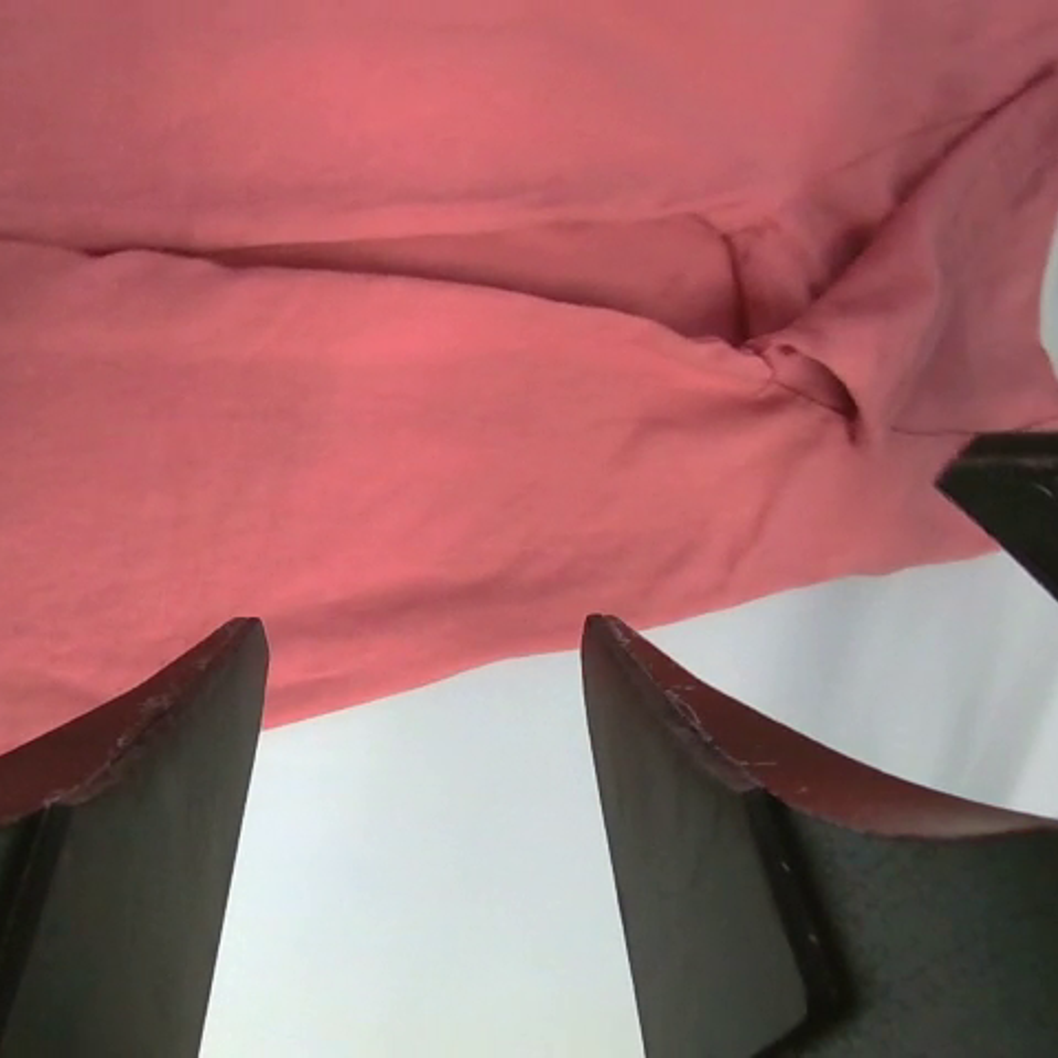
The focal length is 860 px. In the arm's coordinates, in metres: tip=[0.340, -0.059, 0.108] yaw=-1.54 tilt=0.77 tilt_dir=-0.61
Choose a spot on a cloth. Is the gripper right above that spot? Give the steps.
Cloth: pixel (411, 331)
Where the gripper would land: (236, 494)
Offset right in the picture ≈ 0.052 m
Offset up in the picture ≈ 0.039 m
Picture right, in the arm's axes = (cos(yaw), sin(yaw)) = (cos(-1.54), sin(-1.54)) = (0.031, -1.000)
Picture up, in the arm's axes = (-sin(yaw), cos(yaw)) = (1.000, 0.031)
Move = offset right × picture right + offset up × picture up = 0.052 × (0.031, -1.000) + 0.039 × (1.000, 0.031) = (0.041, -0.051) m
Goal = tip + move = (0.340, -0.059) + (0.041, -0.051) = (0.381, -0.110) m
Length of the move = √(0.041² + (-0.051)²) = 0.065 m
Lined up (within 0.02 m)? 0.065 ≥ 0.02, so no
